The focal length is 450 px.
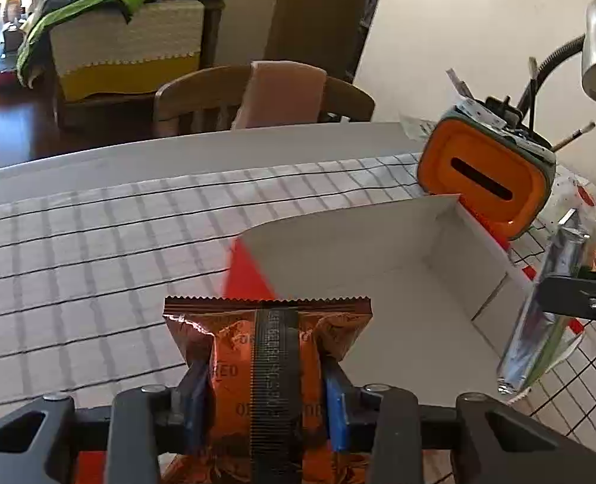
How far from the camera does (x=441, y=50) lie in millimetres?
1062

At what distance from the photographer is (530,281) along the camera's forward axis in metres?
0.410

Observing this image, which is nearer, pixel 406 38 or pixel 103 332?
pixel 103 332

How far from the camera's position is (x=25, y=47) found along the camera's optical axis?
58.88 inches

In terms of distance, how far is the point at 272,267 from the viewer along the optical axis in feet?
1.299

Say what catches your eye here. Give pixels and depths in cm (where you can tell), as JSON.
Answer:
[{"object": "open white cardboard box", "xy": [364, 252], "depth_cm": 45.8}, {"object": "orange-brown foil snack packet", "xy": [269, 341], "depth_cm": 12.9}, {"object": "silver packet", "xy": [536, 316]}, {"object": "wooden chair", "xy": [198, 94], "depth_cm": 76.6}]

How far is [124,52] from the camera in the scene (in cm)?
168.3

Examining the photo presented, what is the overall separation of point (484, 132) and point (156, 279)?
0.448 metres

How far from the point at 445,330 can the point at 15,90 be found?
2.579 metres

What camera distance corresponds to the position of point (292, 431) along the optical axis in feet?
0.366

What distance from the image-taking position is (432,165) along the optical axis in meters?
0.616

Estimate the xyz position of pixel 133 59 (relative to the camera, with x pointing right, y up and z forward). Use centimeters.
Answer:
(-70.3, 80.8, 173.2)

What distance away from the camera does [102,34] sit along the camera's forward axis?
1.570m

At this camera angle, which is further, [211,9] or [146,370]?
[211,9]

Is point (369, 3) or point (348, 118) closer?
point (348, 118)

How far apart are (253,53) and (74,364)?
2.191 metres

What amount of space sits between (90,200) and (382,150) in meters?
0.475

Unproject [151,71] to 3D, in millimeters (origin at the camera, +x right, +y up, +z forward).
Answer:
(-645, 774, 1819)
